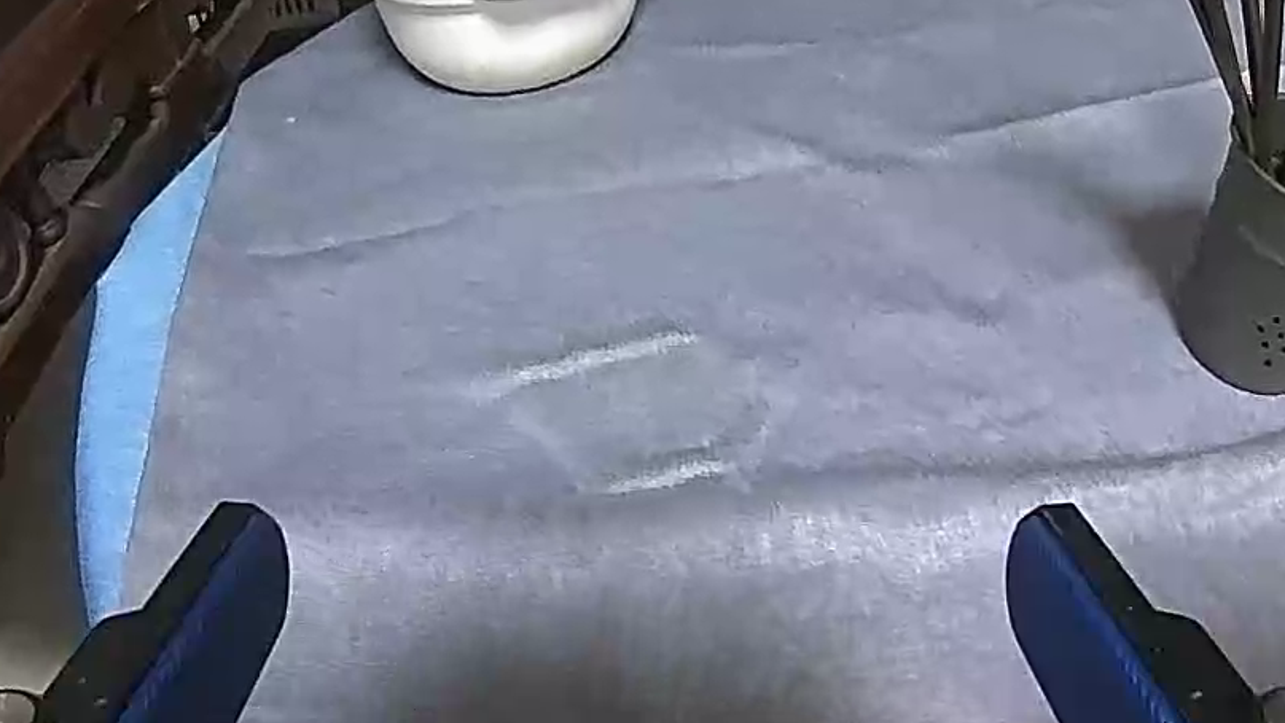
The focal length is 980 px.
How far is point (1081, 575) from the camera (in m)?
0.090
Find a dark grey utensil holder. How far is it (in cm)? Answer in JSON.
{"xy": [1274, 279], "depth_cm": 30.5}
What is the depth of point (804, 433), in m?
0.354
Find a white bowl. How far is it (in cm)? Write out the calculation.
Pixel: (468, 42)
Edge pixels: (385, 23), (635, 0)
Size in pixels = sqrt((635 - 385)^2 + (23 - 0)^2) = 251 px
Real size ≈ 14.2 cm
Depth = focal length * real size / size in pixels = 980 * 14.2 / 251 = 55.4 cm
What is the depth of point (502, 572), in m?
0.320
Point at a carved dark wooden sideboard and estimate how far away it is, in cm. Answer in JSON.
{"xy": [62, 13], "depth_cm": 44.0}
